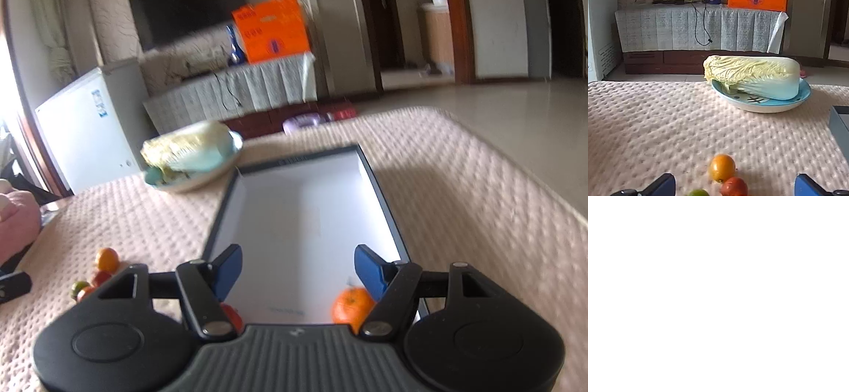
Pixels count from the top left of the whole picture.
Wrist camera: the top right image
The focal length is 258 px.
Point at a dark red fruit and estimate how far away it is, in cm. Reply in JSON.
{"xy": [734, 189], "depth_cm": 27.4}
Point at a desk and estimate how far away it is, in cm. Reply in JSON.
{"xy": [616, 137], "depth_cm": 38.2}
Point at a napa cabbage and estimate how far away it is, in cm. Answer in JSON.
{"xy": [753, 76], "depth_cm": 48.3}
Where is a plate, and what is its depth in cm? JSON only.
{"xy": [760, 106], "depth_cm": 44.2}
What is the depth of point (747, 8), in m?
1.659
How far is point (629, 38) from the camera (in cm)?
170.7
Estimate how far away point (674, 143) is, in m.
0.384
